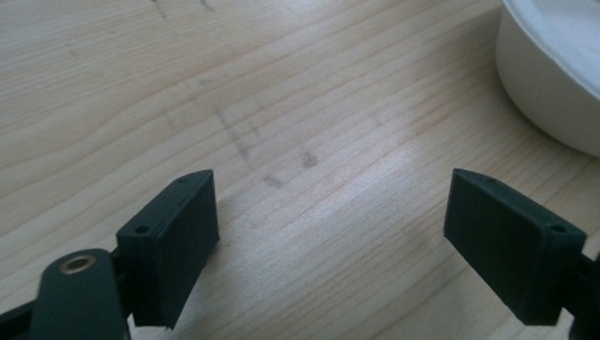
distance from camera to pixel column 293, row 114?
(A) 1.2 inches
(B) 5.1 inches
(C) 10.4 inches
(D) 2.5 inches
B
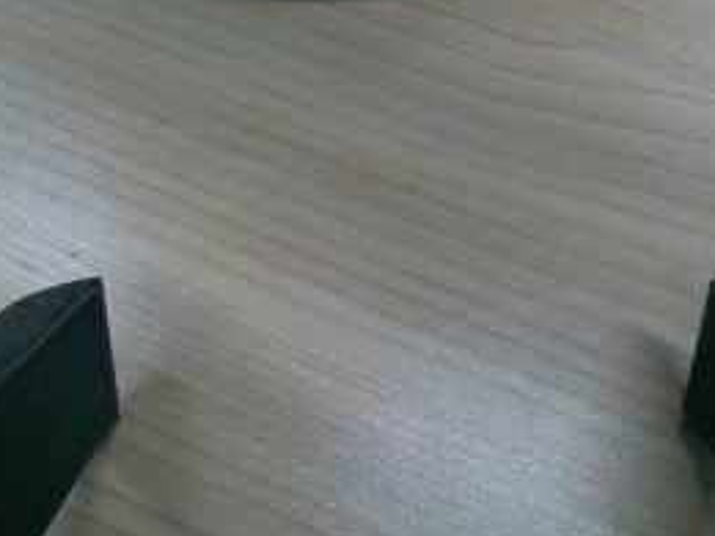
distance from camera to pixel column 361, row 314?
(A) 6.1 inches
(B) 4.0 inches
B
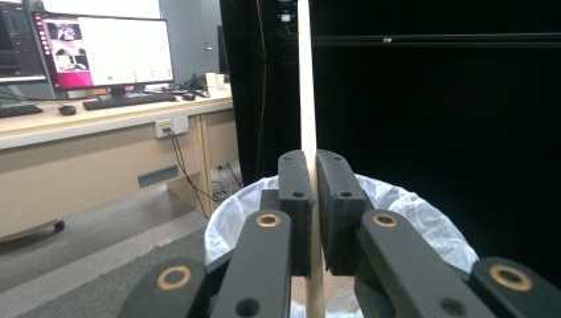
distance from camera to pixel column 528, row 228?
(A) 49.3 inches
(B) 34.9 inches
B
